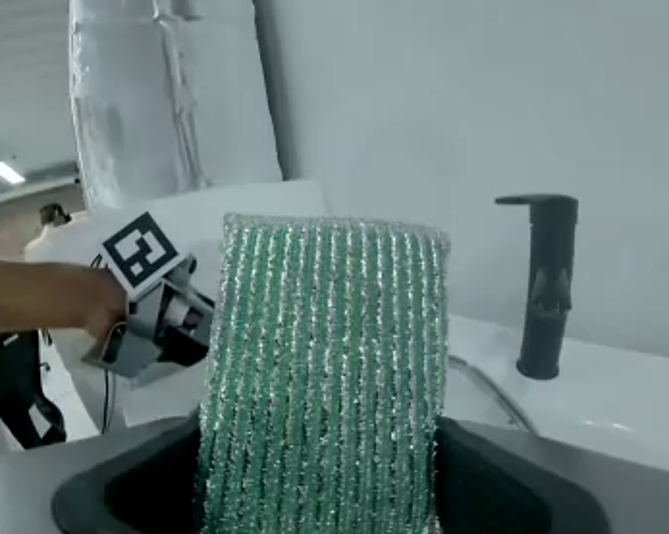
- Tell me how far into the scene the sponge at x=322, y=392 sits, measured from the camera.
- 7.5 cm.
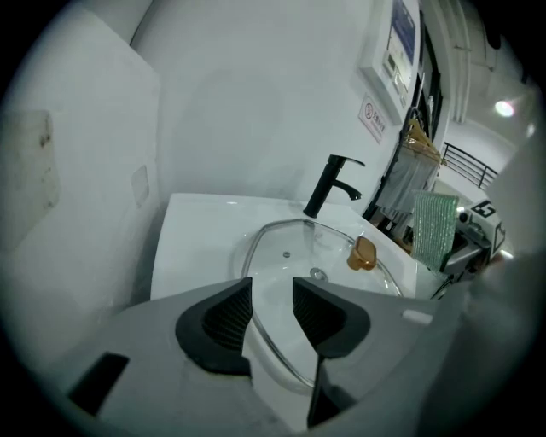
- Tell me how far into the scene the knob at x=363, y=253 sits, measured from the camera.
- 14.5 cm.
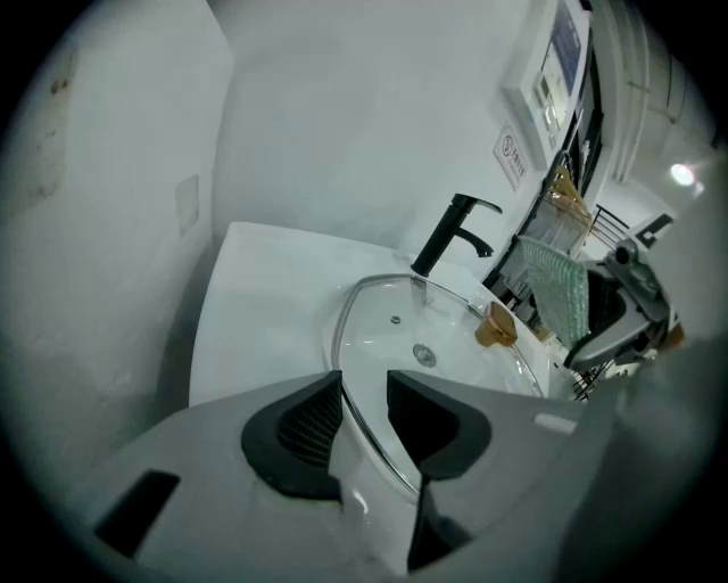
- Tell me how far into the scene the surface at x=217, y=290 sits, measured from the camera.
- 12.6 cm.
